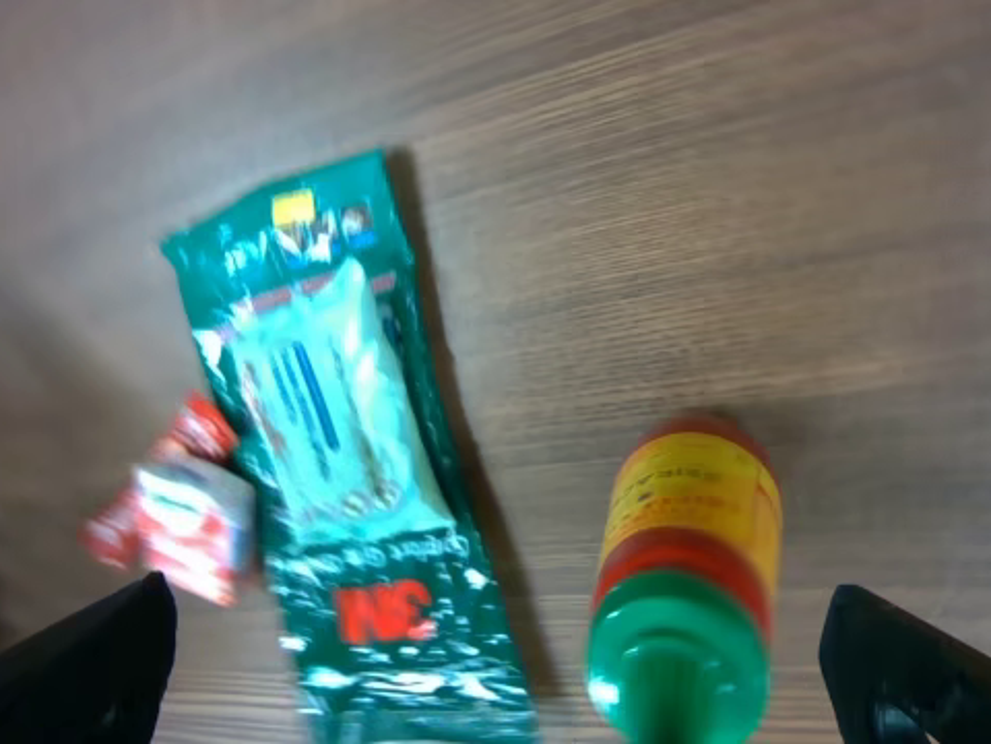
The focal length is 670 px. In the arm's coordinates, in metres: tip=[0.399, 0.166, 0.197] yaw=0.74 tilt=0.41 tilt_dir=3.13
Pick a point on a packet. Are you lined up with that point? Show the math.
Packet: pixel (385, 585)
Going straight down, the gripper lands at: (648, 384)
Gap right in the picture ≈ -0.123 m
Gap up in the picture ≈ -0.107 m
Picture right, in the arm's axes = (cos(yaw), sin(yaw)) = (cos(0.74), sin(0.74)) = (0.738, 0.674)
Picture up, in the arm's axes = (-sin(yaw), cos(yaw)) = (-0.674, 0.738)
Move = gap right * picture right + gap up * picture up = -0.123 * (0.738, 0.674) + (-0.107) * (-0.674, 0.738) = (-0.019, -0.162) m
Goal = tip + move = (0.399, 0.166) + (-0.019, -0.162) = (0.380, 0.004) m
Distance to move = sqrt((-0.019)^2 + (-0.162)^2) = 0.163 m
Lined up (within 0.02 m)? 0.163 >= 0.02, so no
